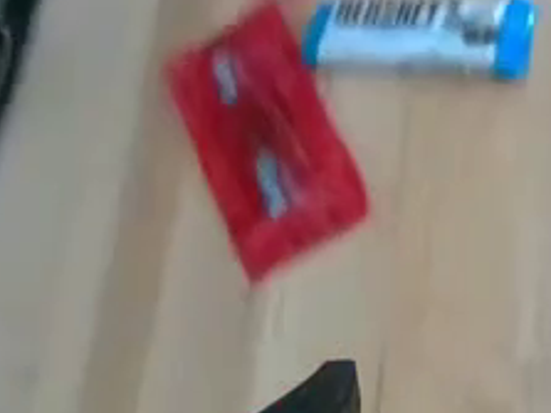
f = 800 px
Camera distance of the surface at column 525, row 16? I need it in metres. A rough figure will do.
0.29 m
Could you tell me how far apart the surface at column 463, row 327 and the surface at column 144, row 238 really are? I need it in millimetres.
133 mm
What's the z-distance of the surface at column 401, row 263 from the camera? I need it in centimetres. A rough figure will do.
28 cm
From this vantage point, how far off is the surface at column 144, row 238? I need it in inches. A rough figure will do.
13 in
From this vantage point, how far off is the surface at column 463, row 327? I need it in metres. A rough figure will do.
0.26 m
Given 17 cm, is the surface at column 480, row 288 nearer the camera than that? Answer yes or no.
no
